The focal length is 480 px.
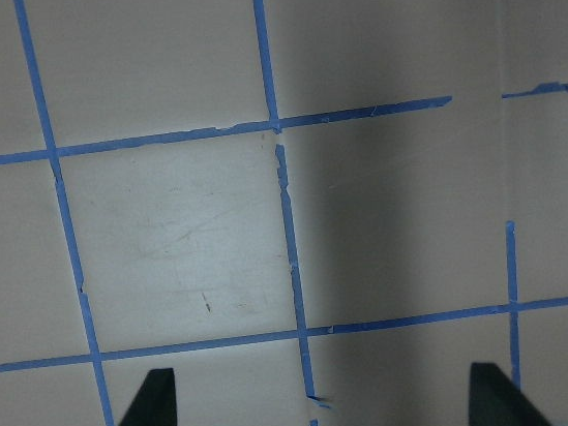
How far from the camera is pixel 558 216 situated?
0.527m

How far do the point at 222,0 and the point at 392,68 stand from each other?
7.34 inches

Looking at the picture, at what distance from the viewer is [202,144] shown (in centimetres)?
51.0

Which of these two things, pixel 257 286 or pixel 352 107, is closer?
pixel 352 107

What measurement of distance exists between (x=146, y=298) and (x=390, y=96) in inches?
13.73

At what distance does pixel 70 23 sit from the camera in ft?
1.589

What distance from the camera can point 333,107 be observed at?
0.502 meters

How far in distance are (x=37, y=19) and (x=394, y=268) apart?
460mm

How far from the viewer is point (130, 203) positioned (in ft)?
1.717

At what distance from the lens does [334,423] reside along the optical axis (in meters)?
0.579

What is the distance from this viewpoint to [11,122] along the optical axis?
50.5 cm

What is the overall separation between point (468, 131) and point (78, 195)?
42.5 cm

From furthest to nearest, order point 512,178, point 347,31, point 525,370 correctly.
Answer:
point 525,370
point 512,178
point 347,31

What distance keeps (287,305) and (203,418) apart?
6.88 inches

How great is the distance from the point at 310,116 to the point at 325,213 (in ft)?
0.349

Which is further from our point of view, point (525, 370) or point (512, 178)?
point (525, 370)

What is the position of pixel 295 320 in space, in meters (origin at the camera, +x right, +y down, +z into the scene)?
(0.013, 0.123, 0.552)

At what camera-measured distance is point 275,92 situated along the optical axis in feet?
1.637

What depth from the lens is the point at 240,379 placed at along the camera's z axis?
1.862 feet

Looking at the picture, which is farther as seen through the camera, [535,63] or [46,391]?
[46,391]

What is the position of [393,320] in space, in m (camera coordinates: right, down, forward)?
(0.125, 0.122, 0.552)

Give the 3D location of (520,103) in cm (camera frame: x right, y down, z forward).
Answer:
(24.8, -11.5, 50.2)

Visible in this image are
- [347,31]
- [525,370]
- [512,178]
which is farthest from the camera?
[525,370]
